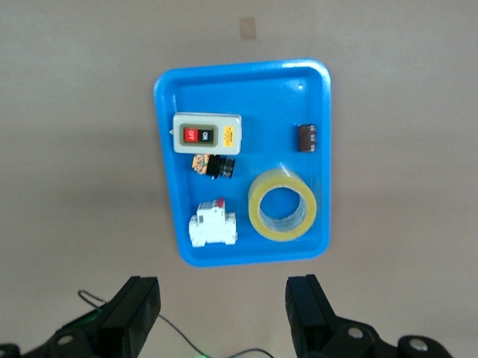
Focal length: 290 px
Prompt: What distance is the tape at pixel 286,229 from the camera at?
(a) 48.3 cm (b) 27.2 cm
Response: a

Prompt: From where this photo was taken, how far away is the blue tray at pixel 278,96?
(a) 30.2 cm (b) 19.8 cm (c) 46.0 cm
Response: c

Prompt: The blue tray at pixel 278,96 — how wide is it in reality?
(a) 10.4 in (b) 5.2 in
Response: a

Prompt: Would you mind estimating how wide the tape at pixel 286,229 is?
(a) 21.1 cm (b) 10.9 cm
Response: b

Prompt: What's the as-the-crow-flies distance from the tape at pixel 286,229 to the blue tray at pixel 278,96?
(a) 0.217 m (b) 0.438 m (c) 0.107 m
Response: a

